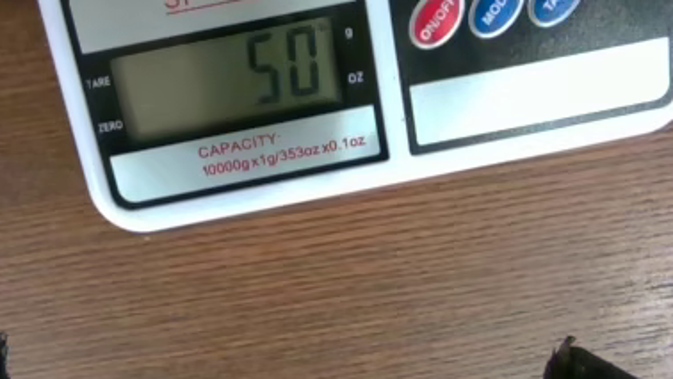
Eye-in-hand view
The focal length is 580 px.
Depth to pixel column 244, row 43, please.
Around 13.3 centimetres

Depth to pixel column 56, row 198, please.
Around 15.1 centimetres

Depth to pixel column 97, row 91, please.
Around 13.1 centimetres

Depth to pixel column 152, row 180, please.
Around 13.7 centimetres

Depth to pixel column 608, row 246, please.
Around 17.1 centimetres

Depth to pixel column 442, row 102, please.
Around 14.3 centimetres

